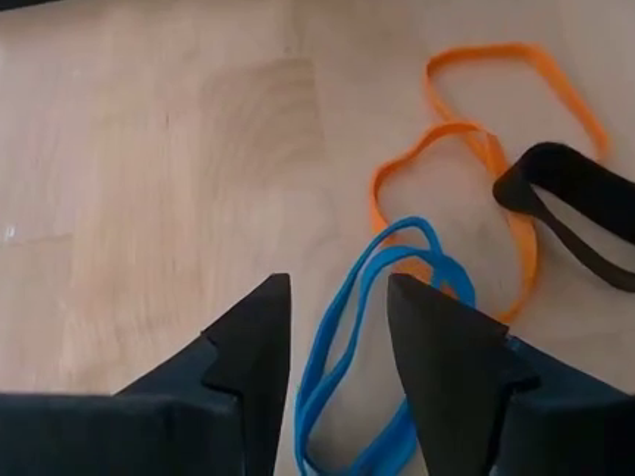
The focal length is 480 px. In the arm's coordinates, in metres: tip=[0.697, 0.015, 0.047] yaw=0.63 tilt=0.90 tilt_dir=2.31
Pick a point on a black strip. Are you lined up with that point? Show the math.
Black strip: pixel (607, 197)
Going straight down, the gripper lands at: (355, 343)
Gap right in the image ≈ 0.076 m
Gap up in the image ≈ 0.035 m
Image right, in the arm's axes = (cos(yaw), sin(yaw)) = (cos(0.63), sin(0.63)) = (0.808, 0.589)
Image up, in the arm's axes = (-sin(yaw), cos(yaw)) = (-0.589, 0.808)
Move = gap right × image right + gap up × image up = 0.076 × (0.808, 0.589) + 0.035 × (-0.589, 0.808) = (0.041, 0.073) m
Target = tip + move = (0.697, 0.015) + (0.041, 0.073) = (0.738, 0.088) m
Length of the move = √(0.041² + 0.073²) = 0.084 m
Lined up (within 0.02 m)? 0.084 ≥ 0.02, so no
